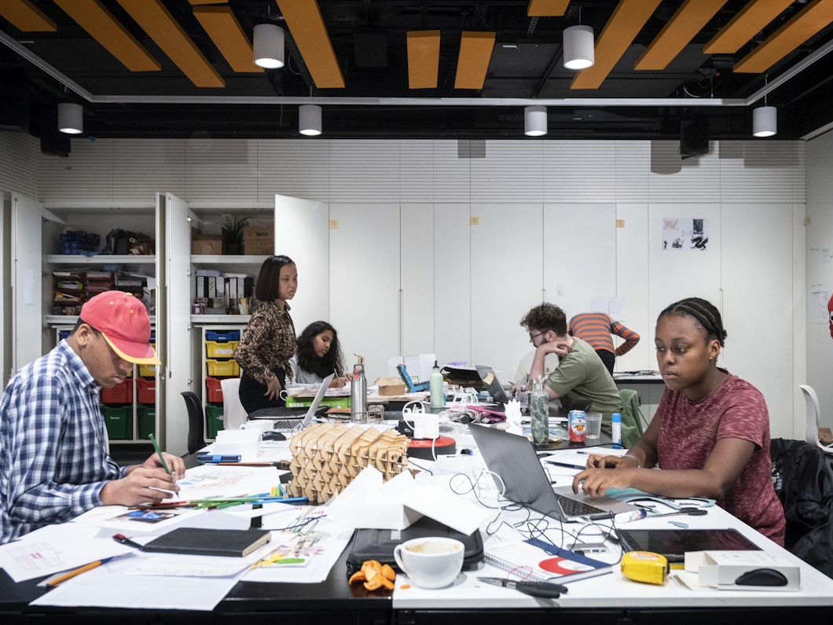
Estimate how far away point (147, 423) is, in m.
6.812
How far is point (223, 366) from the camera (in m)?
6.871
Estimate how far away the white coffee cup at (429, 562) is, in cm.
149.6
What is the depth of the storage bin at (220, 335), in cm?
686.7
